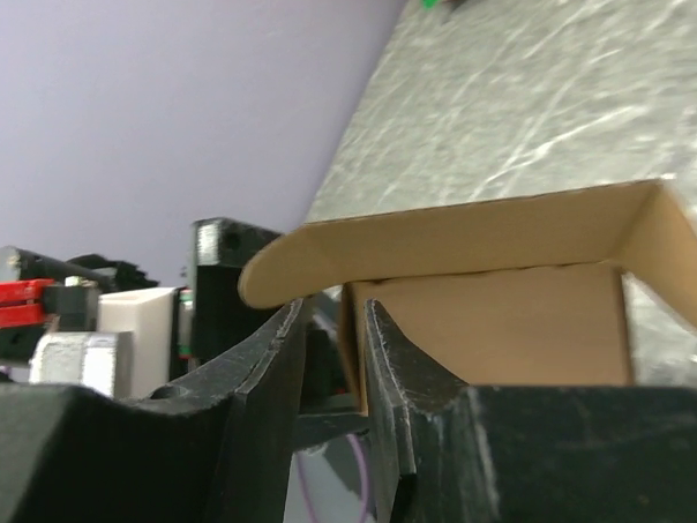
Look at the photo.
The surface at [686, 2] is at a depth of 15.1 inches.
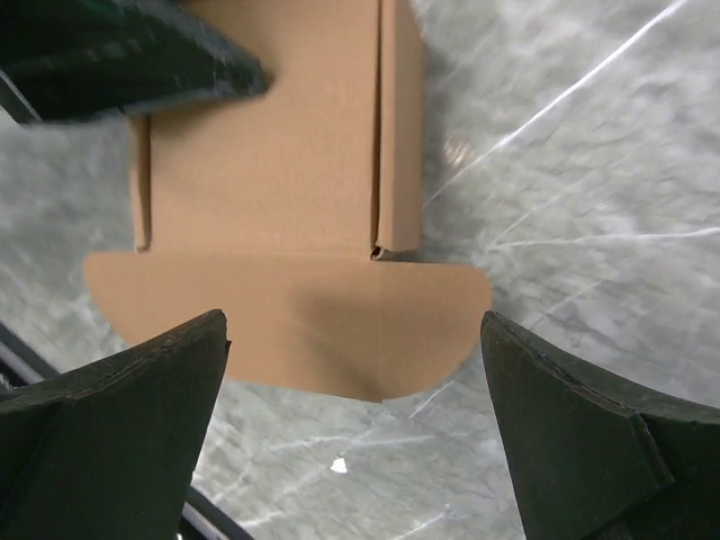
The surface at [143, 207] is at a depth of 7.4 inches.
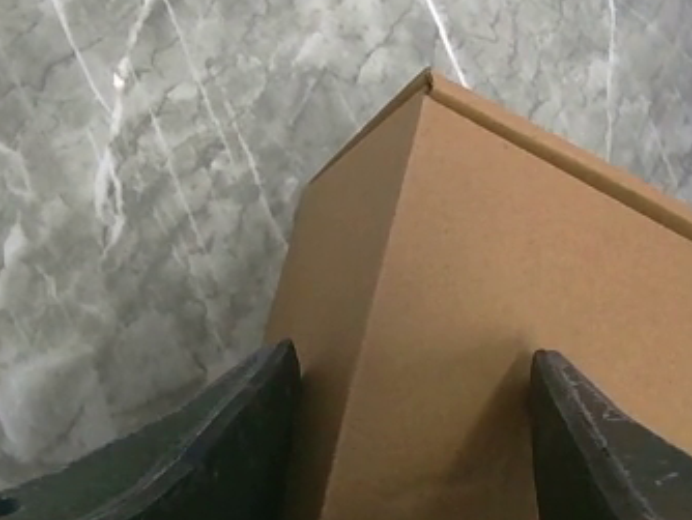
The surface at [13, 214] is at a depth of 6.9 inches.
